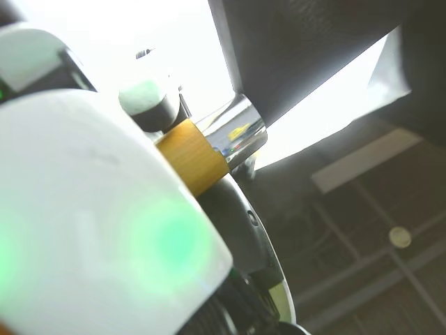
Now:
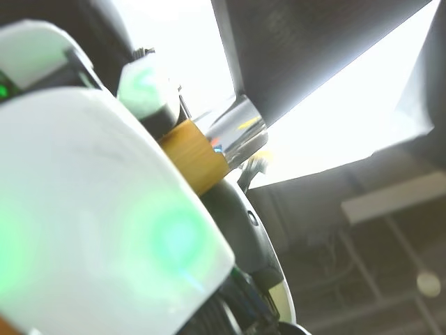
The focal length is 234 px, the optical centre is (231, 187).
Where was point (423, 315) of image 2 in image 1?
[395, 265]
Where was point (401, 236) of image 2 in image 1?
[371, 197]
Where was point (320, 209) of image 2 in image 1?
[292, 181]
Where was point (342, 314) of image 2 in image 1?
[326, 279]
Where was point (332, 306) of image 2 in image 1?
[316, 274]
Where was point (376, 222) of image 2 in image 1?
[346, 186]
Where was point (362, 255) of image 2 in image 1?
[338, 221]
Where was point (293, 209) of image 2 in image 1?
[265, 185]
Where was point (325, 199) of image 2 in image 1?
[296, 171]
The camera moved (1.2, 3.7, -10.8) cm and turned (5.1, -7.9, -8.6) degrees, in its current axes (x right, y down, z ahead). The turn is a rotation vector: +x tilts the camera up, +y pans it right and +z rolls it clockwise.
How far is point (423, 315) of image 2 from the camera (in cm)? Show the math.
In image 1: (395, 265)
Lens distortion: too large to triangulate
Depth ~ 162.8 cm
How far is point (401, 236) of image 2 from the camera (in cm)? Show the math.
In image 1: (371, 197)
Lens distortion: too large to triangulate
Depth ~ 189.9 cm
